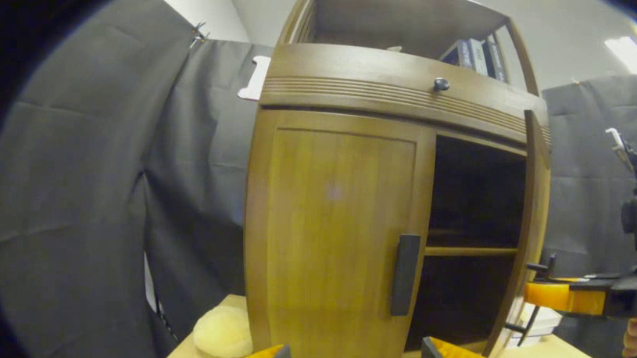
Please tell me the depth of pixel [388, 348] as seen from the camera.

~22.1 centimeters

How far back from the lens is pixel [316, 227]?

~22.5 centimeters

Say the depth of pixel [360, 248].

~22.4 centimeters

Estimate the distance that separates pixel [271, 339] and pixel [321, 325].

~6.3 centimeters

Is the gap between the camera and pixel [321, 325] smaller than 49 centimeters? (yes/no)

yes

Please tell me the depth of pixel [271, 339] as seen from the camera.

~22.1 centimeters

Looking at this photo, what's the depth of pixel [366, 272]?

~22.4 centimeters

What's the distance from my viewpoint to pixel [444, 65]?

~23.7 centimeters

